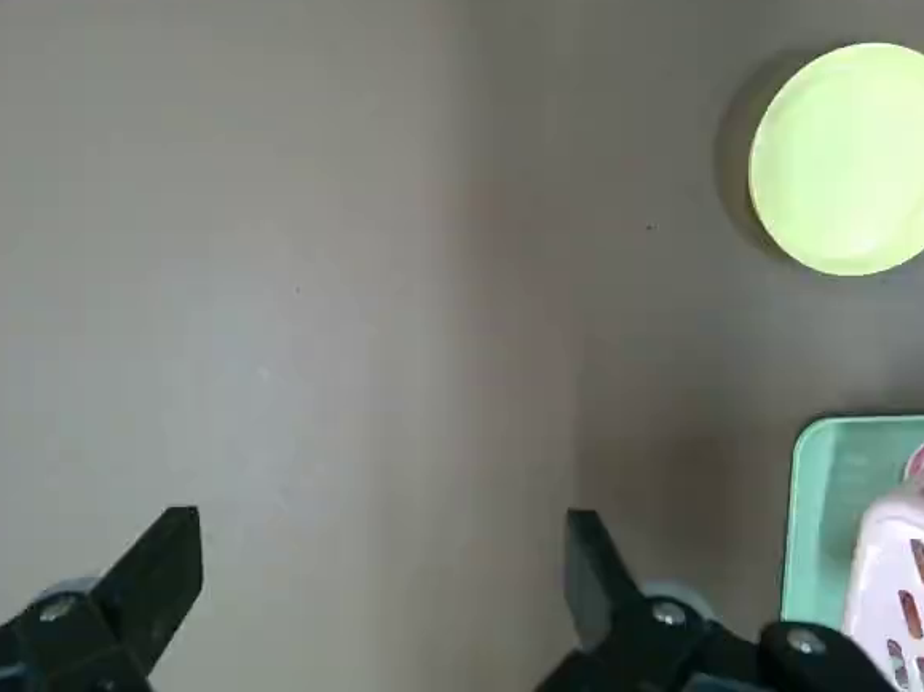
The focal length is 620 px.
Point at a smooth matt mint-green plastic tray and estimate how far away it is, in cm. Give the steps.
Position in the image: (848, 460)
Edges: (782, 611), (872, 417)
Size in pixels = √((872 − 782)² + (611 − 417)²) = 214 px
Real size ≈ 19.9 cm
Depth = focal length × real size ÷ size in pixels = 620 × 19.9 ÷ 214 = 57.7 cm
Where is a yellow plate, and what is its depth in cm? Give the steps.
Position in the image: (840, 141)
Edges: (838, 50), (838, 275)
Size in pixels = 275 − 50 = 225 px
Real size ≈ 18.2 cm
Depth = focal length × real size ÷ size in pixels = 620 × 18.2 ÷ 225 = 50.2 cm
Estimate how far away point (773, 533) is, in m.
0.567
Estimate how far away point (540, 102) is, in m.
0.509
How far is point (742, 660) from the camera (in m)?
0.092
